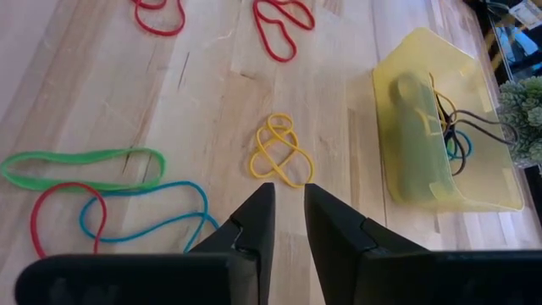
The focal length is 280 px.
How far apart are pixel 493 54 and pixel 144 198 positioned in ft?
2.309

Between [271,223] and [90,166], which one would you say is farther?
[90,166]

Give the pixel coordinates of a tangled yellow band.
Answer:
(279, 152)

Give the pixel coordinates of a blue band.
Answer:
[149,215]

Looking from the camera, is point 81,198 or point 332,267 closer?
point 332,267

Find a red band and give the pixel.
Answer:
[63, 215]

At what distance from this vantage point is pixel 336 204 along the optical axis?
3.38 inches

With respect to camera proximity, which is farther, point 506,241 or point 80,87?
point 506,241

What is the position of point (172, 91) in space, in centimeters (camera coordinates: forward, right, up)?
(19.8, -7.0, 4.2)

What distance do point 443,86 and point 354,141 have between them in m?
0.184

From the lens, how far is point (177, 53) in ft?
0.687

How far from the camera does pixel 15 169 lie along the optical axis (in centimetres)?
14.1

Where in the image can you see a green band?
[80, 166]

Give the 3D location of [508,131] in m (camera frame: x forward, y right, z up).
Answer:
(0.355, 0.310, 0.025)

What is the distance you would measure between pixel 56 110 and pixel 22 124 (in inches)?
0.68

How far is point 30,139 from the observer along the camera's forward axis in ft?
0.486

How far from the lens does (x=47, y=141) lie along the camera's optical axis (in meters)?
0.152

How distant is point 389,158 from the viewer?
0.929 feet

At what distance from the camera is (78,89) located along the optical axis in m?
0.168

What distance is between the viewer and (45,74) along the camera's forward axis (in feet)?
0.530

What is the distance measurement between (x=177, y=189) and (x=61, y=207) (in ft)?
0.200
